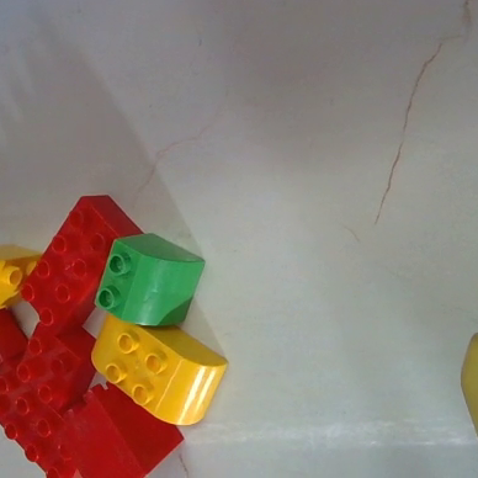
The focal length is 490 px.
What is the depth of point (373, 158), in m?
0.188
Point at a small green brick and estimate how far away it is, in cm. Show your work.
Location: (152, 275)
Edges: (107, 266), (191, 296)
Span in the image = sqrt((191 - 107)**2 + (296 - 266)**2) = 89 px
Actual span ~ 4.0 cm
Depth = focal length * actual span / span in the image = 490 * 4.0 / 89 = 22.0 cm
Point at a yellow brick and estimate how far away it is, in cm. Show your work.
Location: (170, 373)
Edges: (102, 329), (209, 400)
Span in the image = sqrt((209 - 102)**2 + (400 - 329)**2) = 128 px
Actual span ~ 5.8 cm
Depth = focal length * actual span / span in the image = 490 * 5.8 / 128 = 22.2 cm
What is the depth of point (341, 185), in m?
0.193
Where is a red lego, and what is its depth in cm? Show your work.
Location: (60, 287)
Edges: (41, 322), (117, 206)
Span in the image = sqrt((117 - 41)**2 + (322 - 206)**2) = 139 px
Actual span ~ 6.7 cm
Depth = focal length * actual span / span in the image = 490 * 6.7 / 139 = 23.6 cm
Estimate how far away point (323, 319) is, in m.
0.196
